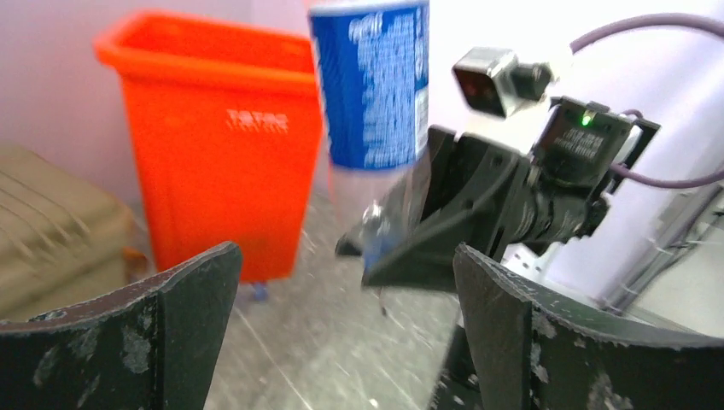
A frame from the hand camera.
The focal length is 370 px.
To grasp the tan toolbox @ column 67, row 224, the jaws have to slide left.
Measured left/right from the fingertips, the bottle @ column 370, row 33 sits 0.9 centimeters to the right.
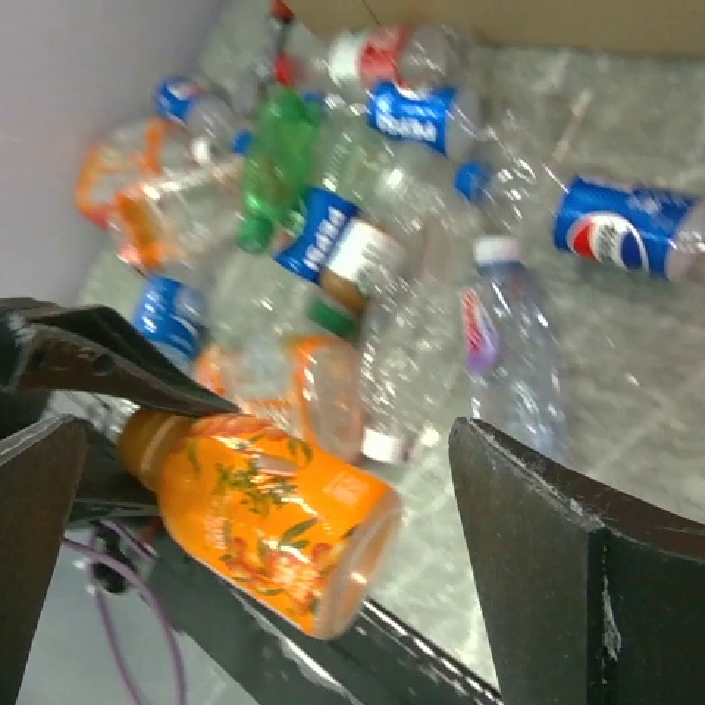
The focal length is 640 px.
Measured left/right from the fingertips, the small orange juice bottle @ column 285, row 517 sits 0.4 centimeters to the right.
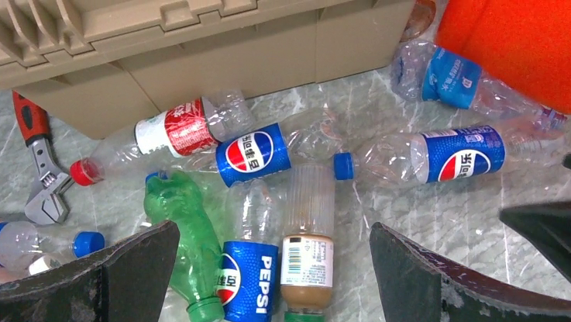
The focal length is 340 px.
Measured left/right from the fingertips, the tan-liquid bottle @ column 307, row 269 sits 2.5 centimeters to the right.
